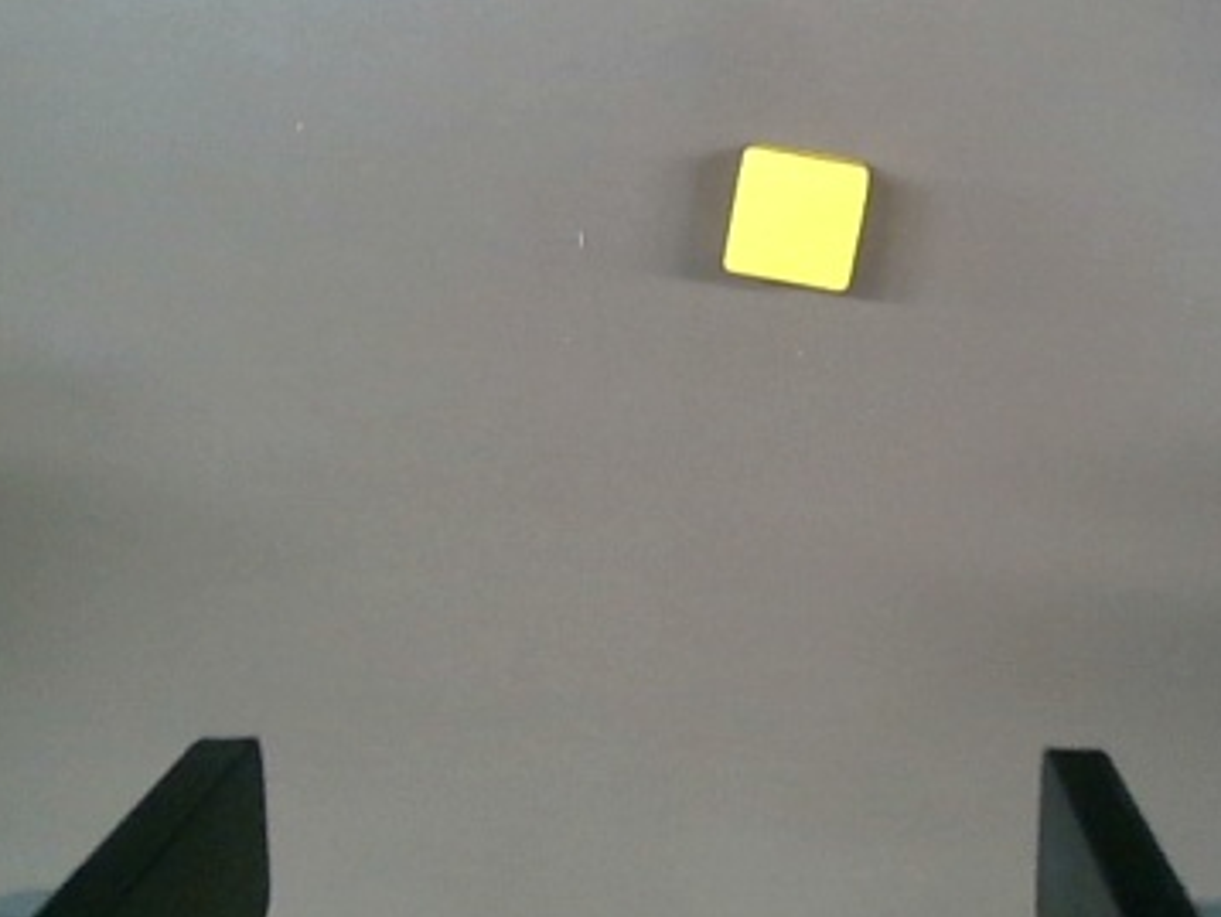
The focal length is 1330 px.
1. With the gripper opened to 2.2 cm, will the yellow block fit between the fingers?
no
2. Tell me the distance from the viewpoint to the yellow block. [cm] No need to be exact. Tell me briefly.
Roughly 52 cm from the viewpoint.
